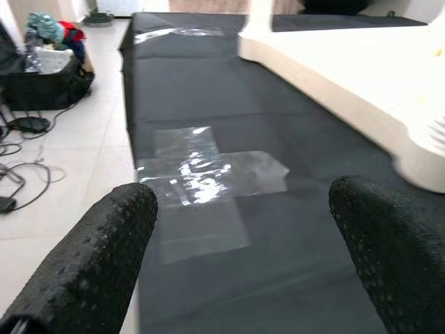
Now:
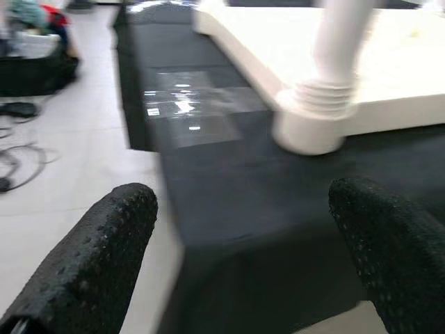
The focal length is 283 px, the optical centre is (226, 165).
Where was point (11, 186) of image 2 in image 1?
[15, 207]
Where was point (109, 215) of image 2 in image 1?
on the gripper
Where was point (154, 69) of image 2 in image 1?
[151, 125]
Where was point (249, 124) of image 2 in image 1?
[264, 220]
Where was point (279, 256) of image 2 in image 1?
out of view
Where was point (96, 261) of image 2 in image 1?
on the gripper
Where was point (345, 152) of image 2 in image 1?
hidden
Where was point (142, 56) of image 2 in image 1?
[141, 103]
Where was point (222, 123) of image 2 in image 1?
[229, 217]
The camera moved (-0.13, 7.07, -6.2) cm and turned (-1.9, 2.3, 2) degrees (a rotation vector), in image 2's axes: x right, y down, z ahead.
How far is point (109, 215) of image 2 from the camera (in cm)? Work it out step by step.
Same point in image 1: it moves with the camera, so can't triangulate
Estimated depth ≈ 7.3 cm
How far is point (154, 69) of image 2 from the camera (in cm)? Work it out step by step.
Same point in image 1: (151, 125)
Lens distortion: small
Without the rotation = (151, 125) rotated by (1.9, -2.3, -2) degrees = (137, 118)
Shift in y = 118 - 69 = 49 px
Pixels from centre = 118 - 165 = -47 px
Depth = (focal length * move down - pixels from centre * move ahead) / shift = (283 * 7.07 - (-47) * (-6.2)) / 49 = (2000.81 - 291.4) / 49 = 1709.41 / 49 = 34.9 cm
